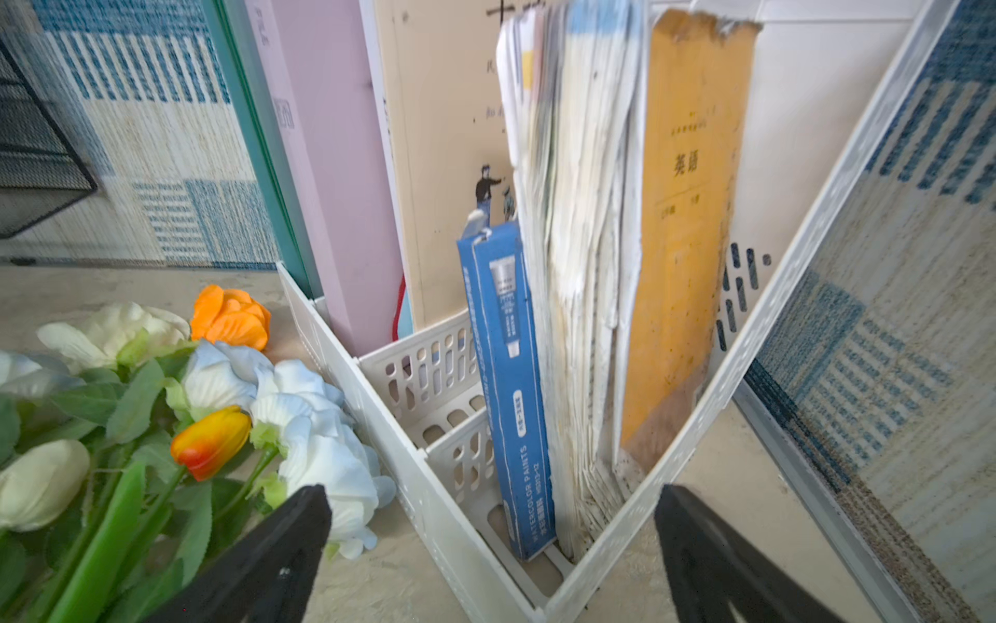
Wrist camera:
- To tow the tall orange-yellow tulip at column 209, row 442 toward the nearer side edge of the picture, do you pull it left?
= yes
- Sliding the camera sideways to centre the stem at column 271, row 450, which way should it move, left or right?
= left
